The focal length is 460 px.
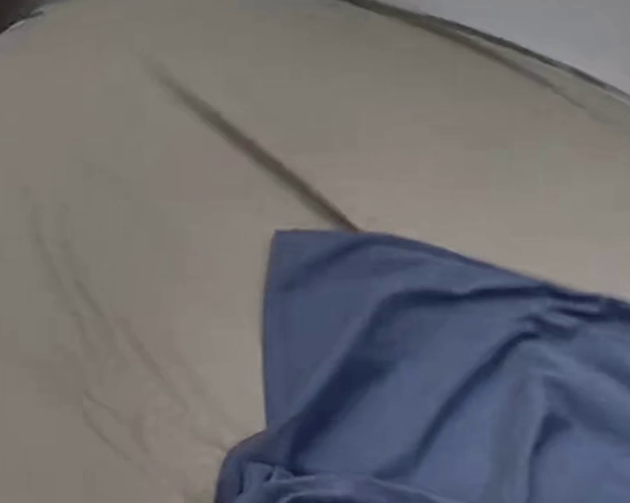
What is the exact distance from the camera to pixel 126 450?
0.251 meters

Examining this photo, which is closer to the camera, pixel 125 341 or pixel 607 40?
pixel 125 341

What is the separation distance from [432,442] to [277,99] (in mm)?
475

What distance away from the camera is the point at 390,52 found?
0.817 meters

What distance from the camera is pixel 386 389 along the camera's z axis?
0.933 ft

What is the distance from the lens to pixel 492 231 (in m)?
0.438

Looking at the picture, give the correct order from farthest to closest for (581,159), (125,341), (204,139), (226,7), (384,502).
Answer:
(226,7), (581,159), (204,139), (125,341), (384,502)

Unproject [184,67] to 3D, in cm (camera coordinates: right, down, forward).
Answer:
(-20.4, -26.9, 65.1)

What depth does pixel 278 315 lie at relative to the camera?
327 mm

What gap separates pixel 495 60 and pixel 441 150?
0.546 m

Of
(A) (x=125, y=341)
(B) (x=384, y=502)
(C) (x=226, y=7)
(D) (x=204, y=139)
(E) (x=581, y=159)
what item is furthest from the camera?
(C) (x=226, y=7)

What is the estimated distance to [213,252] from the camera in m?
0.374

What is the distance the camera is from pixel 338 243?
0.377 m

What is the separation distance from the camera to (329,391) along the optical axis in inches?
10.95

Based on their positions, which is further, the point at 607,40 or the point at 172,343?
the point at 607,40

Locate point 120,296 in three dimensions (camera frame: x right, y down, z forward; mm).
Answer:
(-147, 25, 335)

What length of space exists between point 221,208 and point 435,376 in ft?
0.786

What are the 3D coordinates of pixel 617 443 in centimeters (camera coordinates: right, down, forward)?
(21.6, 13.7, 25.9)

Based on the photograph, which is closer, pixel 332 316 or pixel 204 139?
pixel 332 316

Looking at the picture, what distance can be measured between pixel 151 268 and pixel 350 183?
0.685 ft

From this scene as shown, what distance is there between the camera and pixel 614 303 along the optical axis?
1.171 ft

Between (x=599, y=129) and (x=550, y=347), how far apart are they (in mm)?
648

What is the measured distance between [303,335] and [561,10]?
1.174 meters
